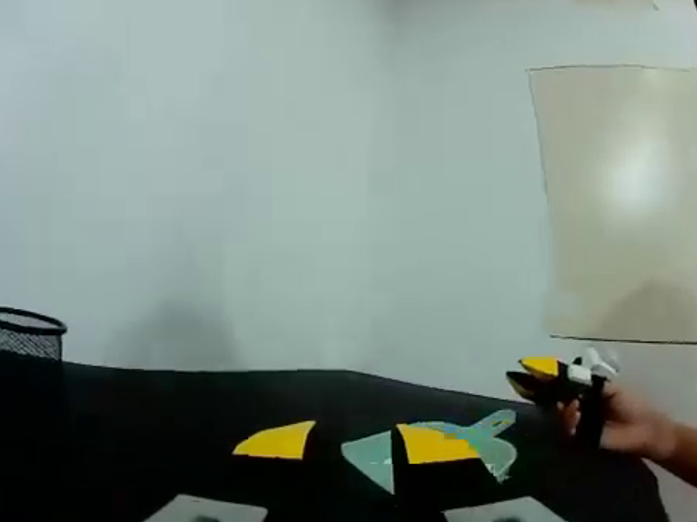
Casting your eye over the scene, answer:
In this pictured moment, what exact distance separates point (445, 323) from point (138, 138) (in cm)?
75.5

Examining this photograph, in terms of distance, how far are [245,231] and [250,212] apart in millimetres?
43

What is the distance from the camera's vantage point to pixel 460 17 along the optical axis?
2.818ft

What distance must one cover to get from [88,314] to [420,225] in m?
0.77

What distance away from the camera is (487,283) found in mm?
694

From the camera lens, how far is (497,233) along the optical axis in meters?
0.70

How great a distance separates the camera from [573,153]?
599 millimetres

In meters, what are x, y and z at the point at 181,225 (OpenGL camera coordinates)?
(-0.298, 0.066, -0.524)

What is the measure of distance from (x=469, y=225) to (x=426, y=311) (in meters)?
0.24

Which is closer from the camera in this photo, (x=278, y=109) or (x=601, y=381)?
(x=601, y=381)

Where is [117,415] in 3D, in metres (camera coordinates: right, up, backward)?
(-0.240, -0.155, -0.242)

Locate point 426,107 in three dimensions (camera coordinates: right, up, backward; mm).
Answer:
(233, 465, -884)

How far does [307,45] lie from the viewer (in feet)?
2.44

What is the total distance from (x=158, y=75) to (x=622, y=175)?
98.1 cm

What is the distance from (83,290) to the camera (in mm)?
380

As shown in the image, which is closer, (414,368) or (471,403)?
(471,403)

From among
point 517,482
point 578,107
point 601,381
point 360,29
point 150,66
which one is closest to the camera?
point 517,482

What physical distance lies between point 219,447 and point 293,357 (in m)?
0.49

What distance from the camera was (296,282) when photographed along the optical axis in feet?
2.43

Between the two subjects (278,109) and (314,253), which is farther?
(314,253)

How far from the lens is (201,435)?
0.869 ft

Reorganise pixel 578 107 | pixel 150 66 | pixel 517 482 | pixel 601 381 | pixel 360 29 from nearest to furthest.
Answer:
pixel 517 482
pixel 601 381
pixel 150 66
pixel 578 107
pixel 360 29

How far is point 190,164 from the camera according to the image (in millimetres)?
532
